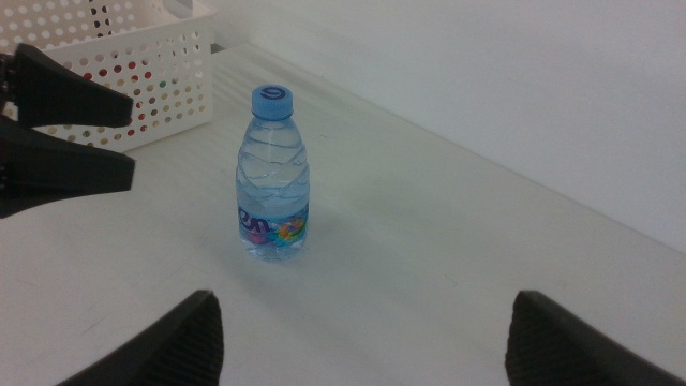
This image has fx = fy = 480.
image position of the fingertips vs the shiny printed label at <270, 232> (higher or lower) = Lower.
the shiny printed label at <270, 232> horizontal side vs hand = Left.
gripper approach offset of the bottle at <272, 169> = 27 centimetres.
